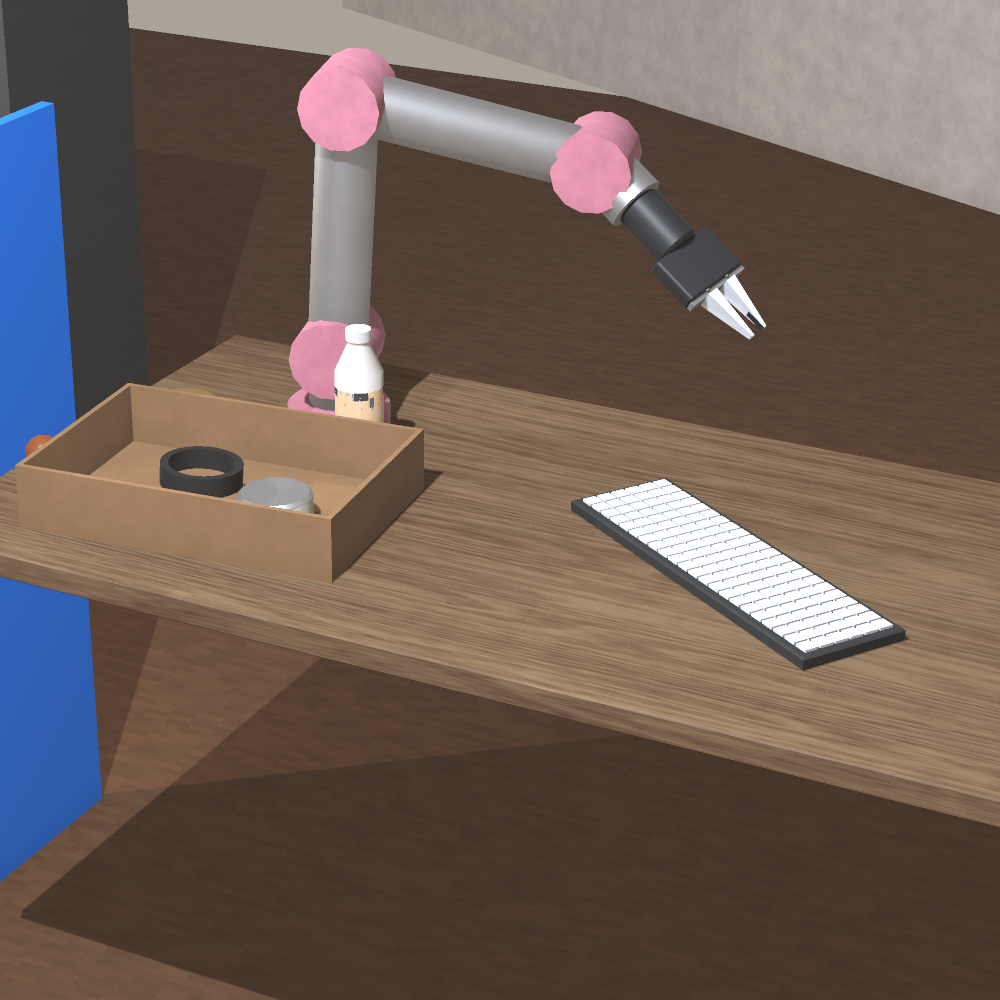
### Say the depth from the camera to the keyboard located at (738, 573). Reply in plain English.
262 centimetres, roughly.

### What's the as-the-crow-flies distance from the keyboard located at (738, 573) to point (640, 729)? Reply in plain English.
It comes to 29 centimetres.

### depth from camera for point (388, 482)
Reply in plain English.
274 centimetres or so.

